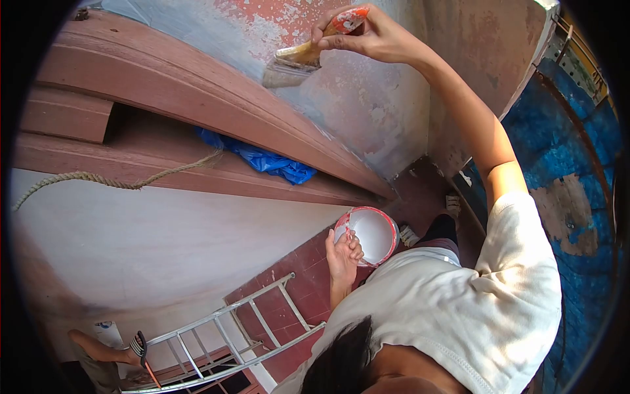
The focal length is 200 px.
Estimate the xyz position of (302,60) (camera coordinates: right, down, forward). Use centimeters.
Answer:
(-2.4, -18.6, 22.7)

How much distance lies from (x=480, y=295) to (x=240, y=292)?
238.9cm

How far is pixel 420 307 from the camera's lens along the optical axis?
184 millimetres

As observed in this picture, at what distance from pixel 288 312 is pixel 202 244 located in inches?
51.18

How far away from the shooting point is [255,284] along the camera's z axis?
1864mm

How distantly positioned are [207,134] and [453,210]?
1320 millimetres

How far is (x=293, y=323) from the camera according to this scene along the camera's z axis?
1.58 meters

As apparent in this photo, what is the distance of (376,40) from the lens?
0.517 feet

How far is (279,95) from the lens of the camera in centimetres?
31.5

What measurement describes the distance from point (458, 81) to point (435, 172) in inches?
46.60

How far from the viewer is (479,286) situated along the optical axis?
14.3 centimetres

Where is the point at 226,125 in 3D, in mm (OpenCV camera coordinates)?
(-97, -74, 181)

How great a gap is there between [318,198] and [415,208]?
1.05 m

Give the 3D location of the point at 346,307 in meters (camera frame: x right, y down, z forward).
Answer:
(0.040, 0.170, 0.280)

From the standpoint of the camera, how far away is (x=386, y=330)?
0.18 m

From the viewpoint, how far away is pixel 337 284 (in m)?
0.39

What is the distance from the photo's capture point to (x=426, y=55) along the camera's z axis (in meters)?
0.16
